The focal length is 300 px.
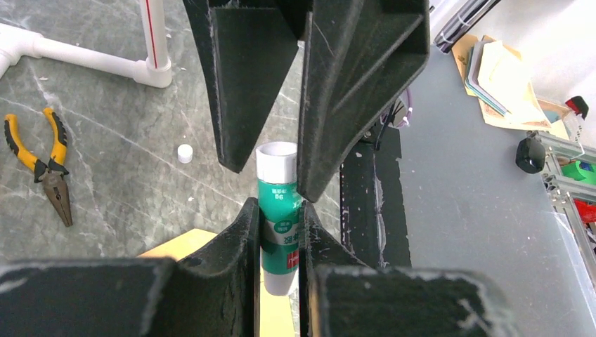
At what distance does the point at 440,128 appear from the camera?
0.638 metres

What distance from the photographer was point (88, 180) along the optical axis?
0.380 meters

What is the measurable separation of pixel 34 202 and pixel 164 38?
25.1 centimetres

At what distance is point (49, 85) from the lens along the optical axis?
41.5cm

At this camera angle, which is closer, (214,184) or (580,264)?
(214,184)

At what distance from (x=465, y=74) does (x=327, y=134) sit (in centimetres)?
79.7

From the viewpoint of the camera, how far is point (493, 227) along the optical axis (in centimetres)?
56.8

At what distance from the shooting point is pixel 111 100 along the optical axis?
43.5 cm

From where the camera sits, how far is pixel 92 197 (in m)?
0.374

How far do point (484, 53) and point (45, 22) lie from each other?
92.3 cm

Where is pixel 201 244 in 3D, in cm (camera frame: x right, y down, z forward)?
(-11.7, 9.1, 37.0)

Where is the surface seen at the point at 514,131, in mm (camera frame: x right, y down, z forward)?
(522, -94, 723)

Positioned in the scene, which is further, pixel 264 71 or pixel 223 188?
pixel 223 188

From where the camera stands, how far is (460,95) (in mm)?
712

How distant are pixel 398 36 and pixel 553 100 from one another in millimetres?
1568

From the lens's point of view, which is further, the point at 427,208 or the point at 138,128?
the point at 427,208

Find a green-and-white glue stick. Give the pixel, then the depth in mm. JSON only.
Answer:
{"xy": [280, 210], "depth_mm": 123}

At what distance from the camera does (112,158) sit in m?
0.402
